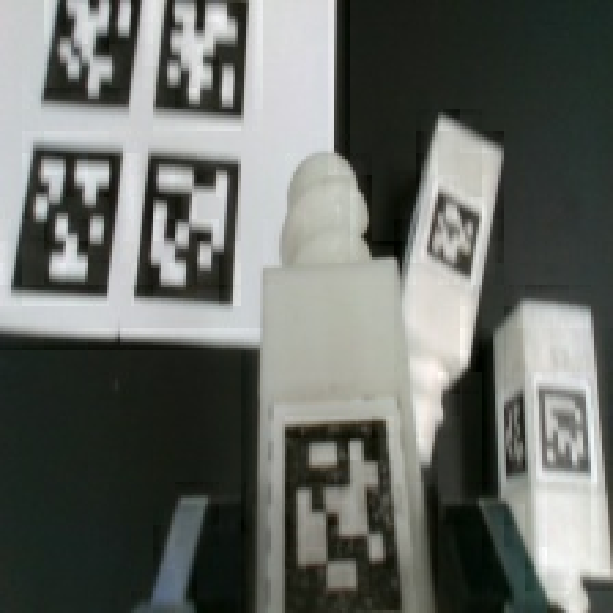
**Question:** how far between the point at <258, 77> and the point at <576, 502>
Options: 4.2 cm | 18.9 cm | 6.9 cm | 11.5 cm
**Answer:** 18.9 cm

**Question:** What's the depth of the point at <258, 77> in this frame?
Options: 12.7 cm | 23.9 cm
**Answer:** 23.9 cm

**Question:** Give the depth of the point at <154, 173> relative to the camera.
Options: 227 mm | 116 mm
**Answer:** 227 mm

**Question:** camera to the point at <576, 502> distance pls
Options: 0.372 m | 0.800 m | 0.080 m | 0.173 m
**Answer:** 0.173 m

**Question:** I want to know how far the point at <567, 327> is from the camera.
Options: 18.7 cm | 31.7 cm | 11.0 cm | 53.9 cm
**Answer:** 18.7 cm

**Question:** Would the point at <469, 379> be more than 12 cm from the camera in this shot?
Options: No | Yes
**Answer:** Yes

